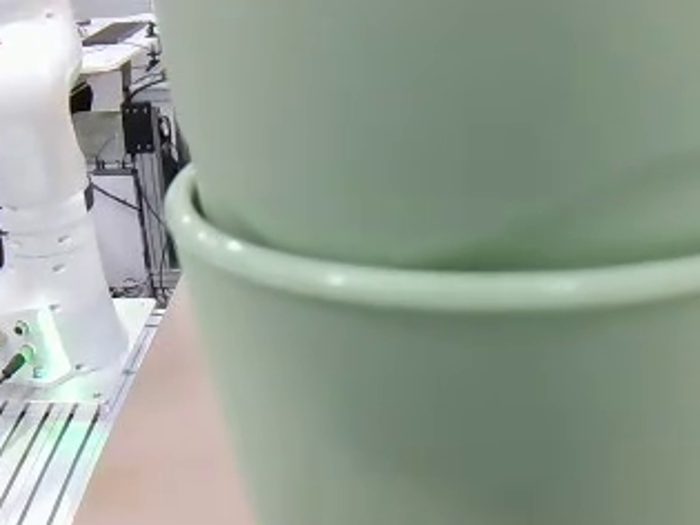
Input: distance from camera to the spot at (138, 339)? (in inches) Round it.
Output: 38 inches from the camera.
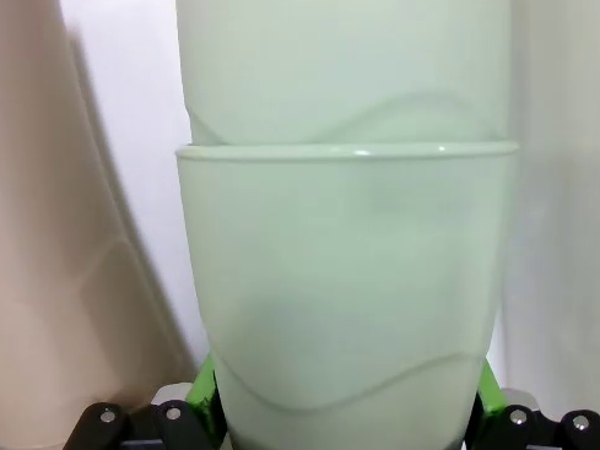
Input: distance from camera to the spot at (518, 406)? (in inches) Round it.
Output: 4 inches from the camera.
